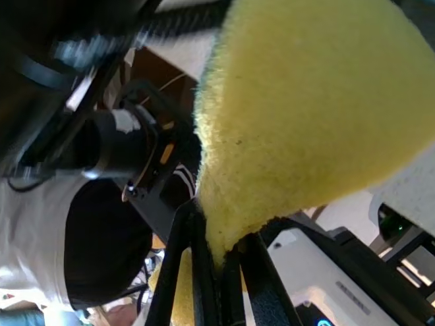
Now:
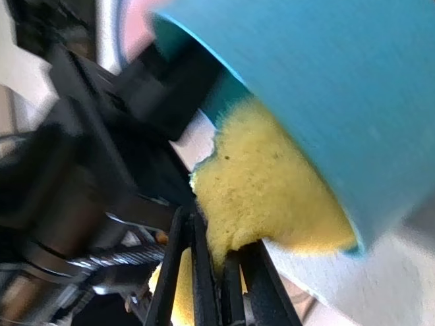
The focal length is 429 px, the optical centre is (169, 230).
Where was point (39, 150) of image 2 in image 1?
moved
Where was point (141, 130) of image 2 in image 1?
out of view
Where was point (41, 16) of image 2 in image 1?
out of view
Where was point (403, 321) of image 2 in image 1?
out of view
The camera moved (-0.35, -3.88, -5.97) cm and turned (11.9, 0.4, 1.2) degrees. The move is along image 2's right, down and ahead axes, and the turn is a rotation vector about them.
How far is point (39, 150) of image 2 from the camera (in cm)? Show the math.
Match in image 1: it moved, so can't triangulate
Estimated depth ≈ 18.6 cm
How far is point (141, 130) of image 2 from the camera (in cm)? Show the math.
Match in image 1: out of view, so can't triangulate
Estimated depth ≈ 18.7 cm
